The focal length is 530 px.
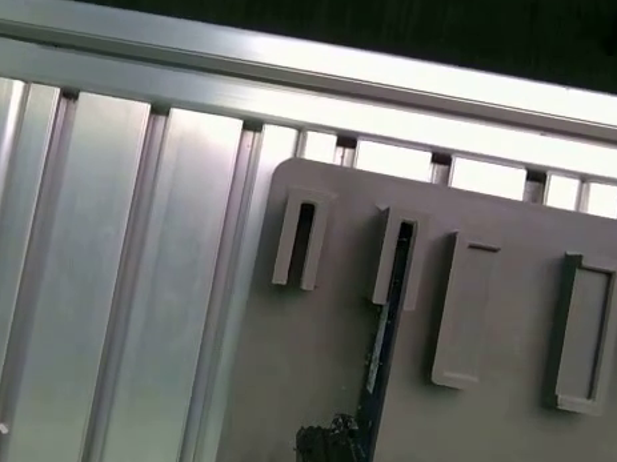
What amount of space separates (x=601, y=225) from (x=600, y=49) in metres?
1.022

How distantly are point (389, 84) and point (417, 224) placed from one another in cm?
6.6

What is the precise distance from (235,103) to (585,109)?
14.4 centimetres

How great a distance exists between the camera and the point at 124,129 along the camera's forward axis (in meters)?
0.215

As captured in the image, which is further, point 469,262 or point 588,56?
point 588,56

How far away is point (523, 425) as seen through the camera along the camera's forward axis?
209 mm

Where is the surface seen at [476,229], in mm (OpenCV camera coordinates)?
(66, -1, 211)

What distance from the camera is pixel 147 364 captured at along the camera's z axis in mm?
213

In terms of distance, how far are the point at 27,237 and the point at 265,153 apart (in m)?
0.105

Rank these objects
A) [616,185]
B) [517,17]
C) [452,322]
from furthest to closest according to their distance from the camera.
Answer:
1. [517,17]
2. [616,185]
3. [452,322]

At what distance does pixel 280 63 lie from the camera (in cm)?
21.6

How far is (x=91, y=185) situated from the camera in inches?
8.43

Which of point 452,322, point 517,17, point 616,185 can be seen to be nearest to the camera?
point 452,322

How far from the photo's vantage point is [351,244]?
0.210 meters

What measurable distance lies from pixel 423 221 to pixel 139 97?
125mm

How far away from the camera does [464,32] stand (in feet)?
3.415

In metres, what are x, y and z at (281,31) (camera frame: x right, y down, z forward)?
(-0.053, -0.393, 1.028)

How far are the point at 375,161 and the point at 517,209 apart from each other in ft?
0.194

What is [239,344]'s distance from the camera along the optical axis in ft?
0.684

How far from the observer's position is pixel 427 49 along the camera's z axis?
103.8 centimetres

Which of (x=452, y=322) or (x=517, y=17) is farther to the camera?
(x=517, y=17)

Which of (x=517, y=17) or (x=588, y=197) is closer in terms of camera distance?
(x=588, y=197)

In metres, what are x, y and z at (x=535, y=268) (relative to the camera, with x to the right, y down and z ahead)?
(0.089, 0.015, 0.211)
